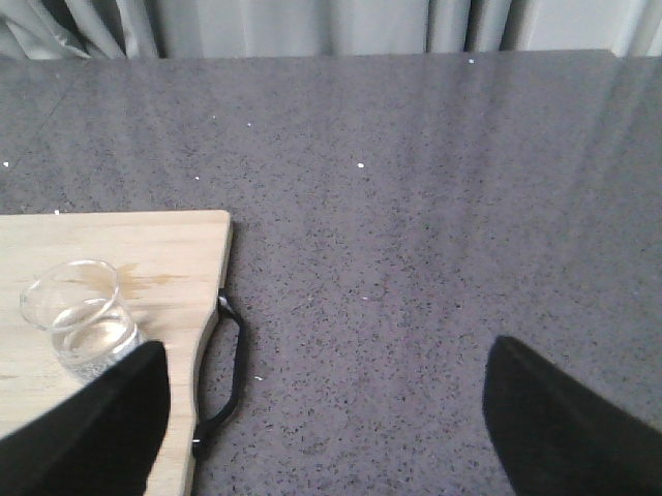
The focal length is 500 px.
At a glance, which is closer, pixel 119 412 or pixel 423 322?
pixel 119 412

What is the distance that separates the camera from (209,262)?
0.369m

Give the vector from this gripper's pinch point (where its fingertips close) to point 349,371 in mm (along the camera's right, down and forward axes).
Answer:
(8, 54, 207)

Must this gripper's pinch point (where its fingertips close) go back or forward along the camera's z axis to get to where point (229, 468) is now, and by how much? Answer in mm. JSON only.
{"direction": "forward", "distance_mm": 162}

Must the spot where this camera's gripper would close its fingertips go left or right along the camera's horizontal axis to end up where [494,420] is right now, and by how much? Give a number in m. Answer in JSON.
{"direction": "right", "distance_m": 0.035}

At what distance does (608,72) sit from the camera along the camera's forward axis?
2.028 feet

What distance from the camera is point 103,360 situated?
11.18 inches

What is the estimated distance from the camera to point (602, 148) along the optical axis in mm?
503

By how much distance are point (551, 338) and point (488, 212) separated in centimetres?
12.9

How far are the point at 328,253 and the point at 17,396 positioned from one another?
22.2 centimetres

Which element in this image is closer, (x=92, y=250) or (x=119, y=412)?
(x=119, y=412)

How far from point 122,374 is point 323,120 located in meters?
0.474

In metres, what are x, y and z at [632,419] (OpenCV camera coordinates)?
(0.048, 0.029, 0.082)

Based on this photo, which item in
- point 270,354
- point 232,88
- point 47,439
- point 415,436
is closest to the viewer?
point 47,439

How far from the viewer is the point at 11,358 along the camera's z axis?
0.312 m

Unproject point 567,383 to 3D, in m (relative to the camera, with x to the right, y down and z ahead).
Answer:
(0.042, 0.027, 0.093)

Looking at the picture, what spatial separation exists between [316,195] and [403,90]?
216 mm

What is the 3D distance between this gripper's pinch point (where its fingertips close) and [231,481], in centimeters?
19.5

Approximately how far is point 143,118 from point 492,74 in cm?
40.9

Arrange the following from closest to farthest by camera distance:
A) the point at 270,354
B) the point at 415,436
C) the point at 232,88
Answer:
the point at 415,436 → the point at 270,354 → the point at 232,88

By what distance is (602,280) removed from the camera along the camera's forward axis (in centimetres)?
37.9

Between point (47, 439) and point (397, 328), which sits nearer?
point (47, 439)

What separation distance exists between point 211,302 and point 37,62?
19.59 inches

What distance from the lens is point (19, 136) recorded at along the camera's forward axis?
20.50 inches

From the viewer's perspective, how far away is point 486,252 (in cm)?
40.0

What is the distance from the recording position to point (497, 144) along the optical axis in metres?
0.510

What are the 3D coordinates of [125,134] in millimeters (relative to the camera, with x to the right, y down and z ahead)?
(-215, -105, 524)
